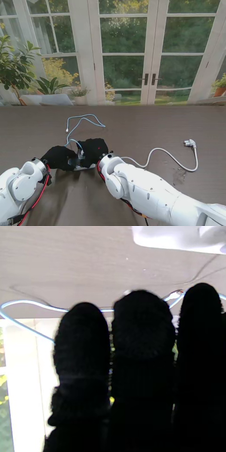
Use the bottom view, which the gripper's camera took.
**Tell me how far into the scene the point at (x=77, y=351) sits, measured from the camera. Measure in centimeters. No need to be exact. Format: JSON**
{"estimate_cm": 8}

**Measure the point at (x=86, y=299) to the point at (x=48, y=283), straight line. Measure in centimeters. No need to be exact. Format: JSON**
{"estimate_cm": 7}

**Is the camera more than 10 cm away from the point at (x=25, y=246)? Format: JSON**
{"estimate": true}

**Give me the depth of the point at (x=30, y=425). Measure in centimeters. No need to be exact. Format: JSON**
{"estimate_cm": 48}

